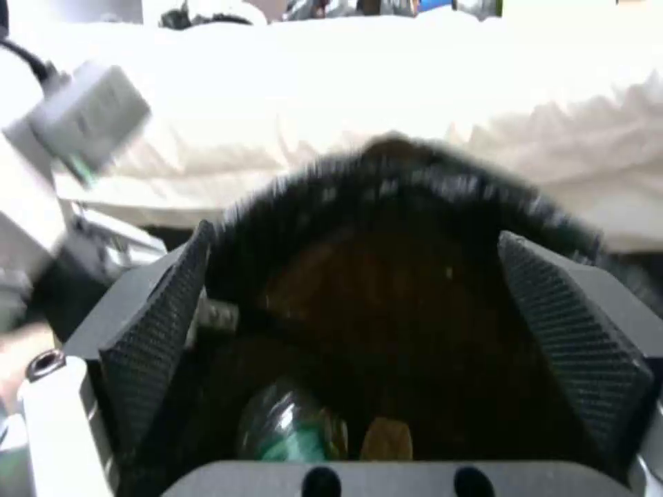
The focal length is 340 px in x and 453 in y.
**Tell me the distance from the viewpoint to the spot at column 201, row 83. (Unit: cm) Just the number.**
47.1

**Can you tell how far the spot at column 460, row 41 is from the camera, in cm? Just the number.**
41.9

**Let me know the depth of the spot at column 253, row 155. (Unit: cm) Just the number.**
45.8

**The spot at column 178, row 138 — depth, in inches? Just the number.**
18.4

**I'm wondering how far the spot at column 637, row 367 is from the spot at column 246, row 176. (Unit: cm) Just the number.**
44.7

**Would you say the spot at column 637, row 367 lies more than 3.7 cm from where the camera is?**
yes

